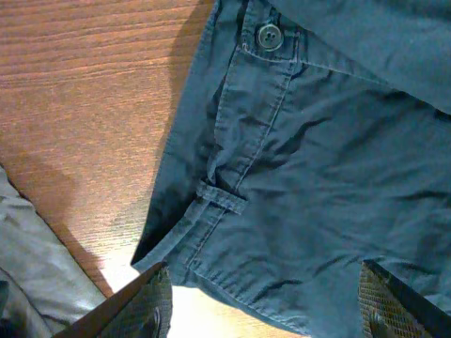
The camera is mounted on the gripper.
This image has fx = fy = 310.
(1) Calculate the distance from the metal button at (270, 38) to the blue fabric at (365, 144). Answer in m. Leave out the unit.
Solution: 0.099
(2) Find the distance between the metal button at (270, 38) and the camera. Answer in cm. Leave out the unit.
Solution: 17.8
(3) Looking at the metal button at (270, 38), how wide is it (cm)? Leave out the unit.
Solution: 1.5
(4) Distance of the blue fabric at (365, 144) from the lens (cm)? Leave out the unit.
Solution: 21.8
